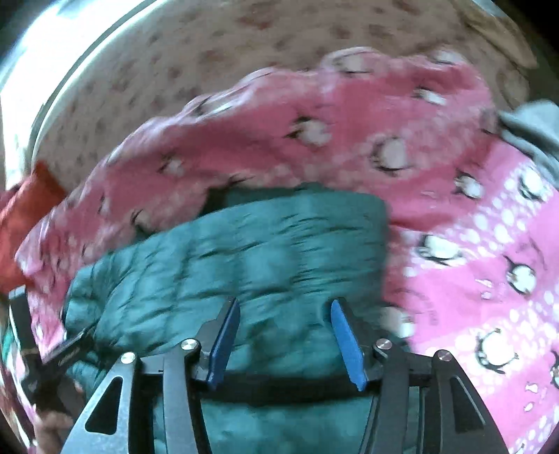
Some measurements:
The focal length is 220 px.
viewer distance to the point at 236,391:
119mm
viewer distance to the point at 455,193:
212mm
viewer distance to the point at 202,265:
175mm
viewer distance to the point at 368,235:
166mm
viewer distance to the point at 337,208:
187mm
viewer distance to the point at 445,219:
212mm
